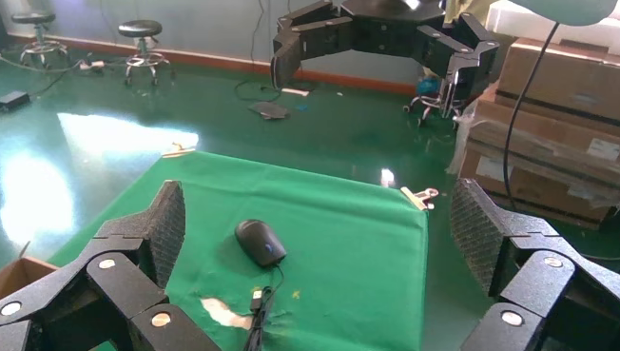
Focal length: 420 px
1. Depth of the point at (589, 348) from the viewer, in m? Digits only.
0.103
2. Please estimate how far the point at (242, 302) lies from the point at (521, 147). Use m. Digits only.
1.464
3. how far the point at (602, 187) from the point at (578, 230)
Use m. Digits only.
0.194
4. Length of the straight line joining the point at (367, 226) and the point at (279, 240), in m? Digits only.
0.172
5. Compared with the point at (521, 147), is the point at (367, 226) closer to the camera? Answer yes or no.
Yes.
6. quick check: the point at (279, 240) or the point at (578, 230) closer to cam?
point at (279, 240)
